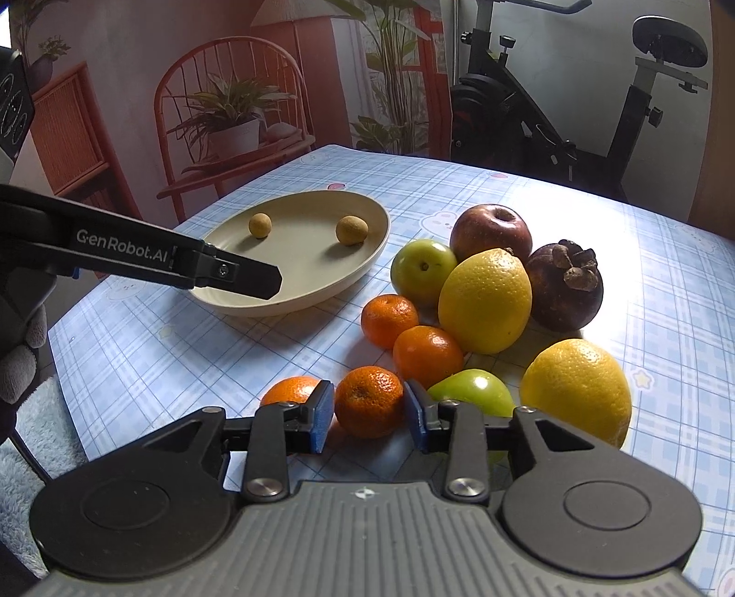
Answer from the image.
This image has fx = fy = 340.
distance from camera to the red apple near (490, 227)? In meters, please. 0.218 m from the camera.
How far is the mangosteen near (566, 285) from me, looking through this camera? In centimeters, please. Looks like 18.0 cm.
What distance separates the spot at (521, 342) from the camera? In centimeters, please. 20.8 cm.
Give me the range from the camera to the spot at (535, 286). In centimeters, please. Around 19.5 cm.
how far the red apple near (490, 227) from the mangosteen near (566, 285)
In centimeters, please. approx 6.5 cm
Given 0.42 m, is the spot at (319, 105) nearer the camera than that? No.
